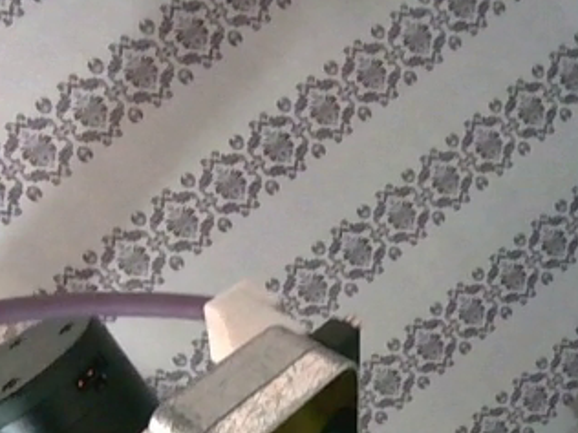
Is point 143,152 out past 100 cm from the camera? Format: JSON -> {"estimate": false}
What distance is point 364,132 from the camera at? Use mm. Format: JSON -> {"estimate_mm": 731}
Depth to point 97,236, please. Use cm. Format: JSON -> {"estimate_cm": 69.4}
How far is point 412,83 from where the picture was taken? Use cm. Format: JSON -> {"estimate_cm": 73.4}
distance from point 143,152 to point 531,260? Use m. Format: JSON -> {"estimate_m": 0.426}
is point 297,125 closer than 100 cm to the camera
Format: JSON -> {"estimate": true}
